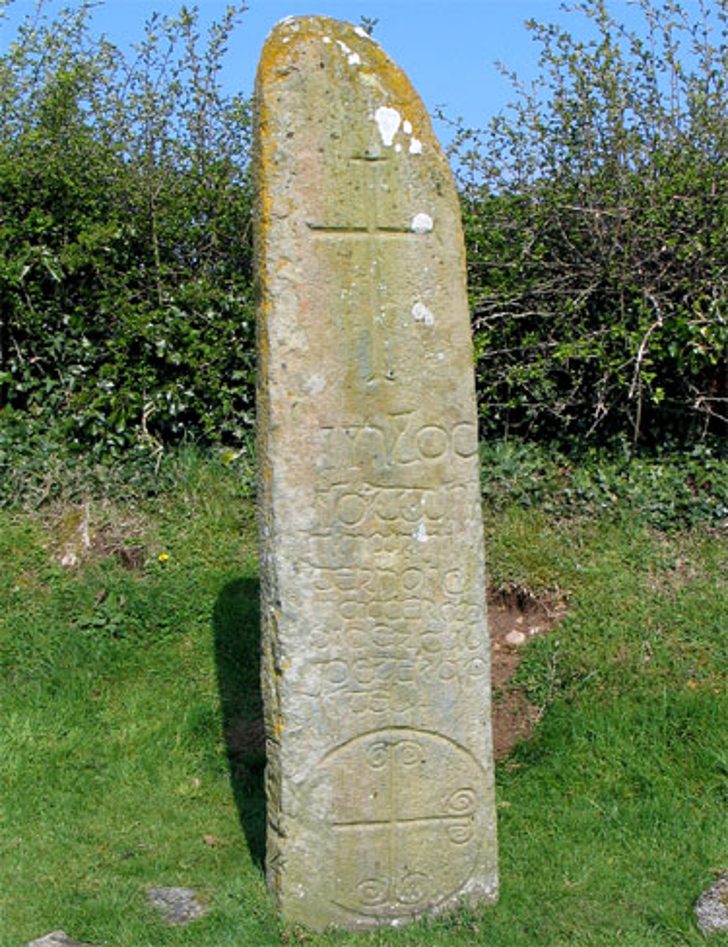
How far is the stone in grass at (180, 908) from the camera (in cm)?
428.5
